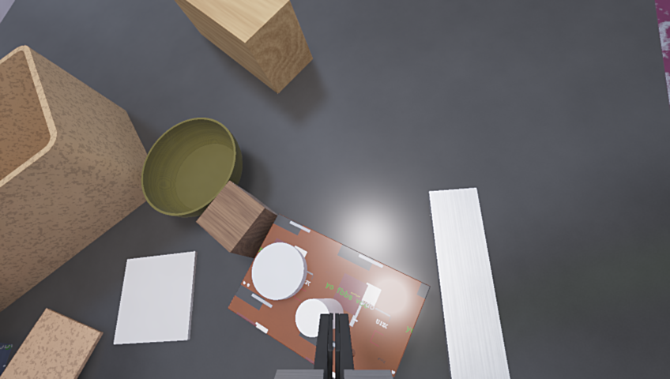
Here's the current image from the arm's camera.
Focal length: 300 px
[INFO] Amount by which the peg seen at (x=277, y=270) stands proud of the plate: 0.008 m
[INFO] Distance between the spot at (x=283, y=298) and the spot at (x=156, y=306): 0.131 m
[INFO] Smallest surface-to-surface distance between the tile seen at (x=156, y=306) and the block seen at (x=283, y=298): 0.048 m
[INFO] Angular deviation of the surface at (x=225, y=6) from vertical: 90°
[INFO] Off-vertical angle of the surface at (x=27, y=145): 0°
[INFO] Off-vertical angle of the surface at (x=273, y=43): 0°
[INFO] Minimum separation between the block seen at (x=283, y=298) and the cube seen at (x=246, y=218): 0.004 m
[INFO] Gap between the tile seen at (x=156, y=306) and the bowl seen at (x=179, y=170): 0.032 m
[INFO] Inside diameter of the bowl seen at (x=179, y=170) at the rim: 0.087 m
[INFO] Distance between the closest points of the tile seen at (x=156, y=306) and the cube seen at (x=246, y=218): 0.031 m
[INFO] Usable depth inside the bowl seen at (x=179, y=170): 0.028 m
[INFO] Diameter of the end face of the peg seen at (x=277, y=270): 0.039 m
